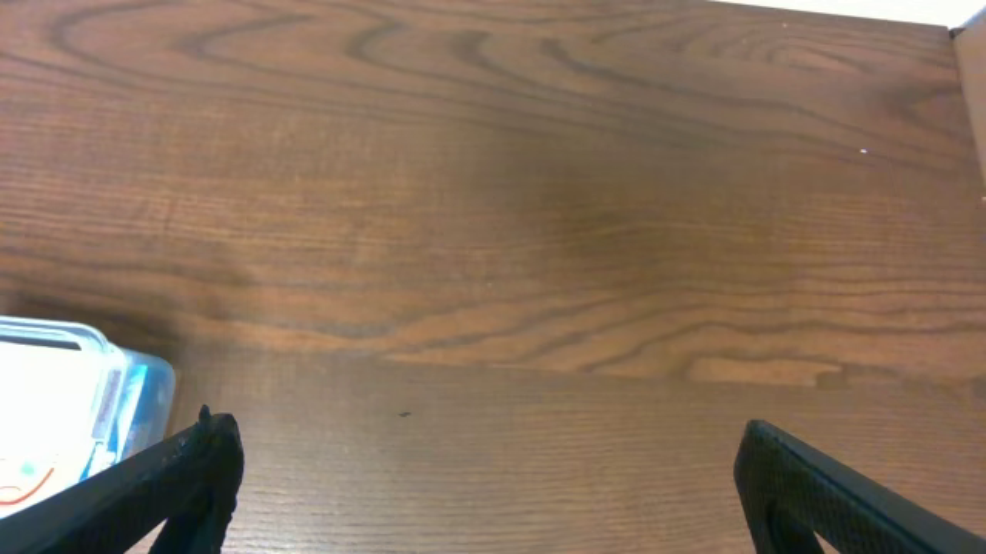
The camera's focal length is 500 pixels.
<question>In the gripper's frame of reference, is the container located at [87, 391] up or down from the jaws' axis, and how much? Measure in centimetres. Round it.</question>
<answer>down 11</answer>
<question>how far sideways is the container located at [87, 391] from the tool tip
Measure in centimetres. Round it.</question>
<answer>left 23</answer>
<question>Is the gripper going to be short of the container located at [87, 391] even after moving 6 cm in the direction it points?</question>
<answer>yes</answer>
